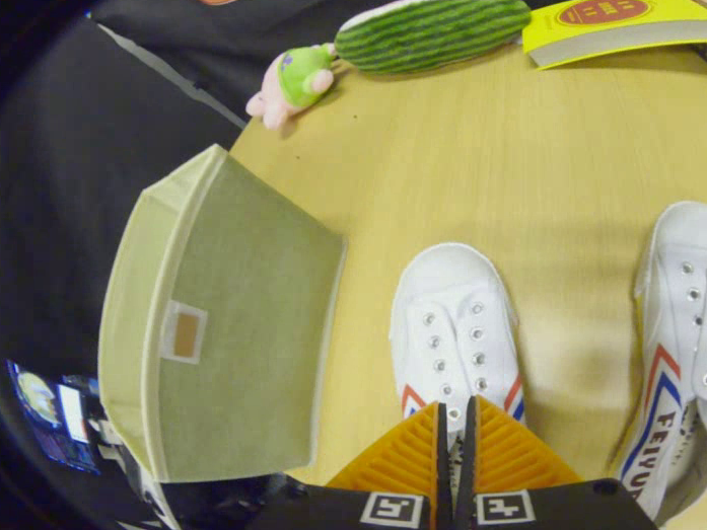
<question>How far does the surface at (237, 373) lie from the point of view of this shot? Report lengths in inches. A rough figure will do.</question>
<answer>~9 in</answer>
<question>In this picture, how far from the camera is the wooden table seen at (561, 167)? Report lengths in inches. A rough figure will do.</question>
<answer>~9 in</answer>
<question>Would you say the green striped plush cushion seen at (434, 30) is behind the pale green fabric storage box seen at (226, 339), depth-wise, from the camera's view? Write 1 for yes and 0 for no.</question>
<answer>1</answer>
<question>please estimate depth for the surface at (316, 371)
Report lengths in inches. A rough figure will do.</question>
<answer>~11 in</answer>
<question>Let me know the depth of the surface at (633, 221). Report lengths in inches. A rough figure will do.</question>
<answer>~7 in</answer>
